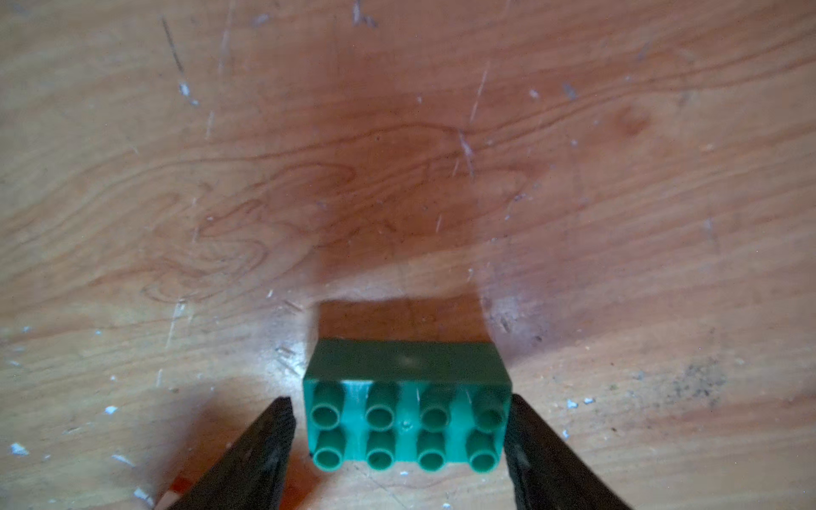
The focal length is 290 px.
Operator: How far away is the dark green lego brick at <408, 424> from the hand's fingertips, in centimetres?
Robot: 0.5 cm.
